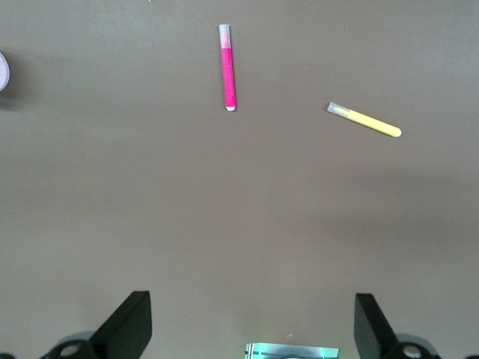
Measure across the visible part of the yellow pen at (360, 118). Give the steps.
Physical span ≈ 13.5 cm
Opposite edges: (328, 106), (401, 134)
Apparent span = √((401 - 328)² + (134 - 106)²) = 78 px
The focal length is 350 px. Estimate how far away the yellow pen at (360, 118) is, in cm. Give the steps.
Distance = focal length · physical span / apparent span = 350 · 13.5 / 78 = 60.6 cm
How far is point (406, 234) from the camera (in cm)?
64.8
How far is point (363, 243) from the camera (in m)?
0.651
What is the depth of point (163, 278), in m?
0.668
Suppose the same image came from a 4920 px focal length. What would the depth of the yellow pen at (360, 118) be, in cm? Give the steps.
Distance = focal length · physical span / apparent span = 4920 · 13.5 / 78 = 851.5 cm
